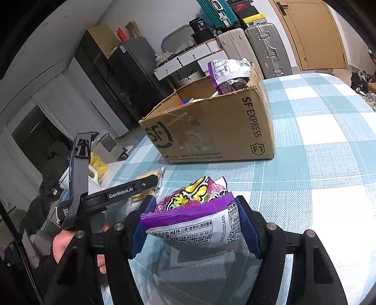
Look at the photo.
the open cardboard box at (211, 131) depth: 7.7 inches
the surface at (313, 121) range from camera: 7.4 inches
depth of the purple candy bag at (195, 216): 3.5 inches
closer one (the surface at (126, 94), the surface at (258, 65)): The surface at (258, 65)
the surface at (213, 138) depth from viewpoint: 8.0 inches
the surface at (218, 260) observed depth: 5.1 inches
